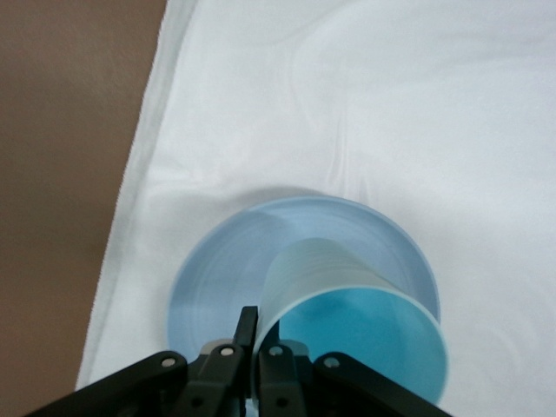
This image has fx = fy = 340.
| the blue cup at <347, 321> z distance from camera (meters) | 0.204 |
| true distance the blue cup at <347, 321> to the point at <403, 231> (meters) | 0.083 |
| point-to-point distance the point at <493, 360>–the point at <57, 106> (meters) | 0.390 |
| estimated depth of the point at <238, 237> (meters) | 0.240 |
| camera-to-point at <403, 231> distance (meters) | 0.246 |
| the point at <426, 100> z distance from camera (meters) | 0.237 |
